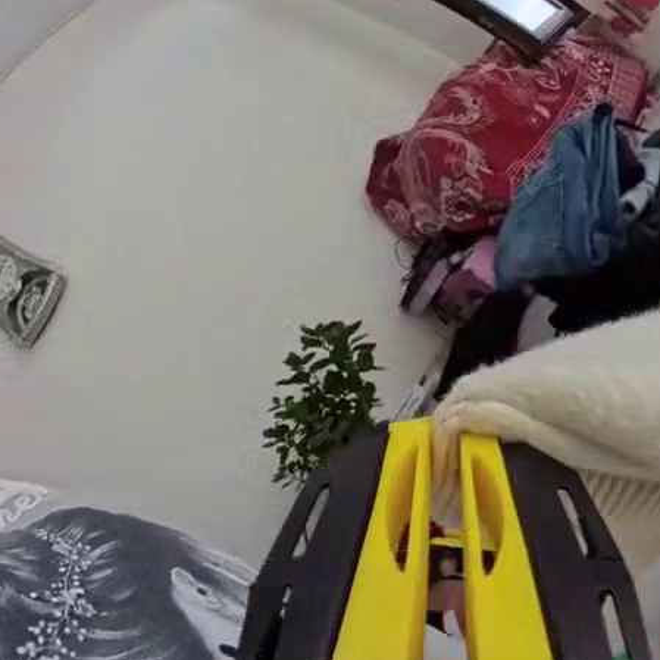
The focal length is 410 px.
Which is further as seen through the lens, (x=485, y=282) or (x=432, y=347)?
(x=432, y=347)

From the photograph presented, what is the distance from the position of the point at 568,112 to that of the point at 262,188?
41.78 inches

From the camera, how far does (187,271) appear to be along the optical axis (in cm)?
142.2

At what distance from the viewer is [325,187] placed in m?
1.544

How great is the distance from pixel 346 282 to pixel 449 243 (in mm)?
397

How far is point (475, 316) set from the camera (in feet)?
3.738

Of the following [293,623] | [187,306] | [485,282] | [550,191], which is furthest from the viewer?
[187,306]

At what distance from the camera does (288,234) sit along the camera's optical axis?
1.485 metres

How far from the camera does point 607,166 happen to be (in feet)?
1.786

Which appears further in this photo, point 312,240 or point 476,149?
point 312,240

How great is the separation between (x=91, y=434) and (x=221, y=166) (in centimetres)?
102.1

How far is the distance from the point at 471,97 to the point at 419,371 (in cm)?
92.6

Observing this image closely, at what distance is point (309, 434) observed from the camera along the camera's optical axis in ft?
3.045

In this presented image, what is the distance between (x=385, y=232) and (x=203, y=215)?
2.130ft

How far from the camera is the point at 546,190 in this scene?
624 mm

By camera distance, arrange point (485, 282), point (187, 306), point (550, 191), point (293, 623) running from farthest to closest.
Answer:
point (187, 306) > point (485, 282) > point (550, 191) > point (293, 623)

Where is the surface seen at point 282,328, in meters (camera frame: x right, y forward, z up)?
(-0.158, 1.409, 0.007)

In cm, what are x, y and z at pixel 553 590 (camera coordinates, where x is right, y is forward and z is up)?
(3.8, 5.4, -4.4)

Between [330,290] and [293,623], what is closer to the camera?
[293,623]

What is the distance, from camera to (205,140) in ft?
5.063

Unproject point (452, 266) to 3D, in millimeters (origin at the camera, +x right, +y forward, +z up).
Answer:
(362, 1237, 203)

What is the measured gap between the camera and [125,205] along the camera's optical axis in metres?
1.449

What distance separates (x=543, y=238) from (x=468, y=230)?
1.809 ft
